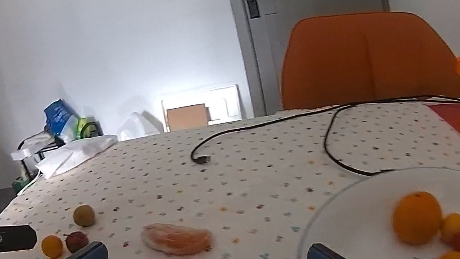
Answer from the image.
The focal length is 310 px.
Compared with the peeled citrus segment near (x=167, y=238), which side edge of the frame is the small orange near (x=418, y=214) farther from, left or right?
left
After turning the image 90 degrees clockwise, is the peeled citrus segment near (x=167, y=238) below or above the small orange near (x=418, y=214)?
above
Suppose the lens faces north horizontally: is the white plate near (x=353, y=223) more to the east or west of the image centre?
east
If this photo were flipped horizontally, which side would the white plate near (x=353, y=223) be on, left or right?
left
